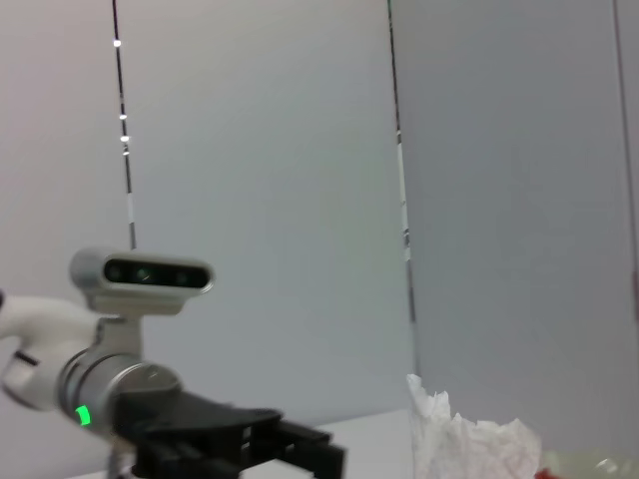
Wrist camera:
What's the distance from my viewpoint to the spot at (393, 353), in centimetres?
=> It's about 92.9 centimetres away.
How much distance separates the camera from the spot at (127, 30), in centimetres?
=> Its depth is about 81.4 centimetres.
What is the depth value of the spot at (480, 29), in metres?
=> 0.743 metres, roughly.
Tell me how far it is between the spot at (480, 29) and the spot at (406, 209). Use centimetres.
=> approx 28.7 centimetres
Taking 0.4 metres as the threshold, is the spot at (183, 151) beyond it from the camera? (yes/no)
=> Yes
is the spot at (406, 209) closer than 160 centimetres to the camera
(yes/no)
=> Yes
